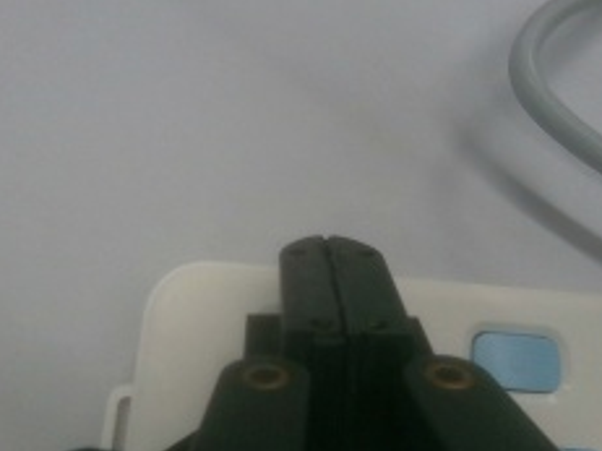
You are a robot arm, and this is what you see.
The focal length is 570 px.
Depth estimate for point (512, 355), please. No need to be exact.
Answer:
11 centimeters
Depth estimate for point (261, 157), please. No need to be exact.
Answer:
15 centimeters
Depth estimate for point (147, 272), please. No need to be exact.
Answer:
14 centimeters
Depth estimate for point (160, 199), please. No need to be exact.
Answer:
15 centimeters
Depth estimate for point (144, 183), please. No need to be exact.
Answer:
15 centimeters
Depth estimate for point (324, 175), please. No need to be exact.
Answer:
15 centimeters
